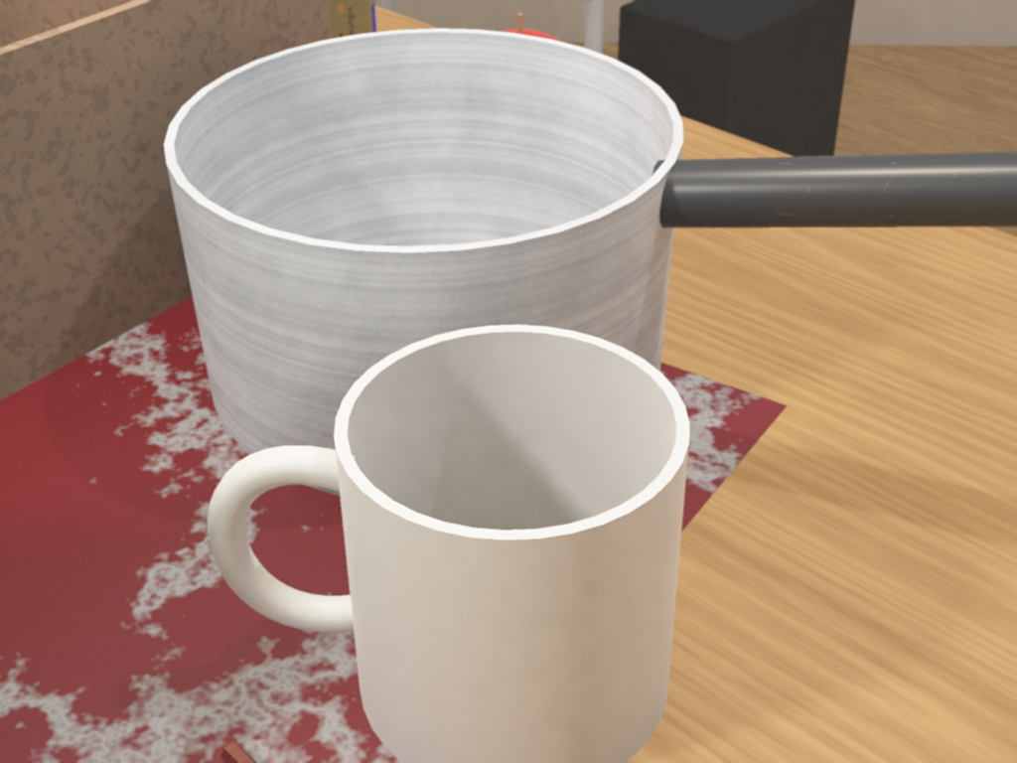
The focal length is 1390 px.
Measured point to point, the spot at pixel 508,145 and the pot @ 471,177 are 0.022 m apart.
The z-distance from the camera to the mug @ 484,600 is 0.315 m.
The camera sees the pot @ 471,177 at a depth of 0.560 m.
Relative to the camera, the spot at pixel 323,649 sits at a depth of 0.397 m.
